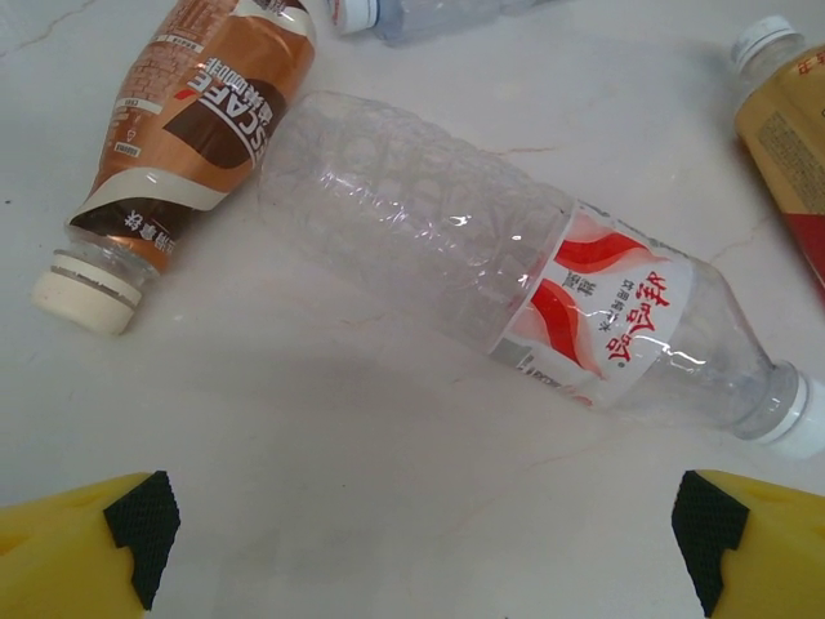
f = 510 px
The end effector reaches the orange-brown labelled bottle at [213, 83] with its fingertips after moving 8.0 cm to the left, 6.6 cm up and 14.4 cm forward.
